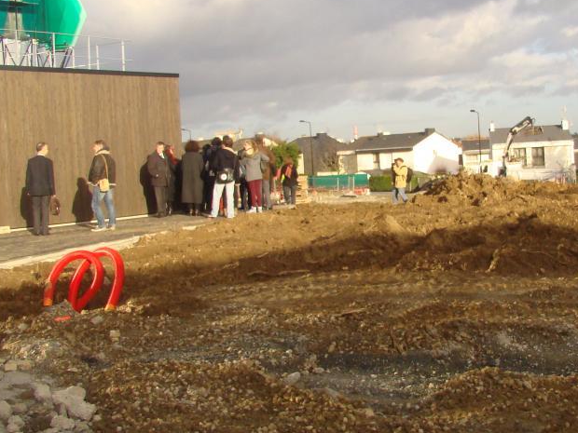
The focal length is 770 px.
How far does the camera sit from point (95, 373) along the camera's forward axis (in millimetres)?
6376

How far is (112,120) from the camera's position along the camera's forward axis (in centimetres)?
1833

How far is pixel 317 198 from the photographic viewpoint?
39.1 m

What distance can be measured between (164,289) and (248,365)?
12.5 feet

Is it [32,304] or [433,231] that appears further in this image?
[433,231]

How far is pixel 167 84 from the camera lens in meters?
19.3

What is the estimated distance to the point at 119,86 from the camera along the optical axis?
18465mm

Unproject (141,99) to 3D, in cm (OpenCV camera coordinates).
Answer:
(-350, -280, 1887)

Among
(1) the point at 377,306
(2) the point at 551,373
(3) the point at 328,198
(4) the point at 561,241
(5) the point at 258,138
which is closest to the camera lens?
(2) the point at 551,373

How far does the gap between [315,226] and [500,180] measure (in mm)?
6765

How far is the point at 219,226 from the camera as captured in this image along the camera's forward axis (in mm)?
14195

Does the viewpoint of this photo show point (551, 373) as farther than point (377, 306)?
No

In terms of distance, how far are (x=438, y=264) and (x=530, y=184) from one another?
30.9 feet

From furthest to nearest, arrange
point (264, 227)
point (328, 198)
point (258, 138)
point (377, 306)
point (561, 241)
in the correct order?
1. point (328, 198)
2. point (258, 138)
3. point (264, 227)
4. point (561, 241)
5. point (377, 306)

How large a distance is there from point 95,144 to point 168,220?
9.50ft

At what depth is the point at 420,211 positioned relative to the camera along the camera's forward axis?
49.3 ft

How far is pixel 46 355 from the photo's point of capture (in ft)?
22.4

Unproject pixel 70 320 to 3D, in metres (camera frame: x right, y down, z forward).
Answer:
(-2.15, 1.03, 7.92)

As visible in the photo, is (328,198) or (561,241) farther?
(328,198)

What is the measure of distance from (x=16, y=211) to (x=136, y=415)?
12417 millimetres

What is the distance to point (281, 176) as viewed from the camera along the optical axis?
21.1 metres

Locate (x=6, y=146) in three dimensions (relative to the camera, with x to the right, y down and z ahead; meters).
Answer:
(-5.81, -1.45, 16.64)

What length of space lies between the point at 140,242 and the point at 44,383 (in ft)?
22.7
